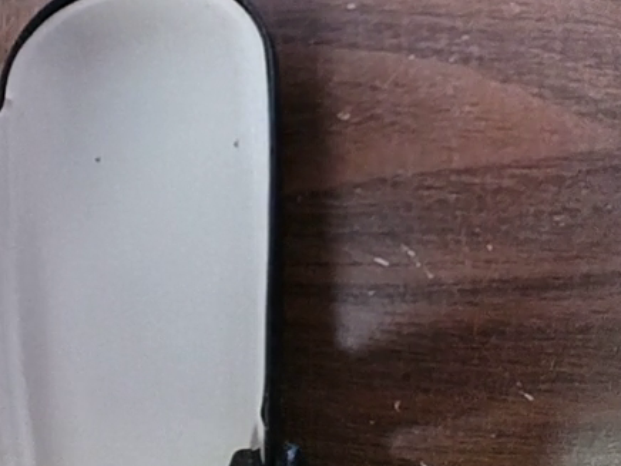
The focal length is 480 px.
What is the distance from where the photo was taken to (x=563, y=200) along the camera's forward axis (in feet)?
0.262

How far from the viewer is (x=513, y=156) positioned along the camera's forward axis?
0.082m

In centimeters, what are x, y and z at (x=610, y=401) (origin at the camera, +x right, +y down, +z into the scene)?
(6.0, 3.3, 7.9)

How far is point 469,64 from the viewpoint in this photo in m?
0.083

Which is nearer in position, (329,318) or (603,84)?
(603,84)

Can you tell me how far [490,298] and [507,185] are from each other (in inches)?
0.82

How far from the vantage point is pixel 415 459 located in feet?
0.307

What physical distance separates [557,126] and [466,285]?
0.034 m

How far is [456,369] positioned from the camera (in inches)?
3.51

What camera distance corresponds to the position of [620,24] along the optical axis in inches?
2.84

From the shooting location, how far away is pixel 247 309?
0.091m

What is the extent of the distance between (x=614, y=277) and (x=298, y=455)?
0.224ft

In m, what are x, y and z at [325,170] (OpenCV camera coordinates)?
(0.003, -0.012, 0.094)

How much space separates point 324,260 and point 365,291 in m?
0.010

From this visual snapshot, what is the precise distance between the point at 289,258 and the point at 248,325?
0.054 feet

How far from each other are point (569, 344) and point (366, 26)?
0.237 feet

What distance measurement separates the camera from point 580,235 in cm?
7.9

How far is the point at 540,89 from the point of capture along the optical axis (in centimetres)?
7.9

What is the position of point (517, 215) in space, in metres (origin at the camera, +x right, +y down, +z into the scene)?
(0.038, -0.003, 0.083)
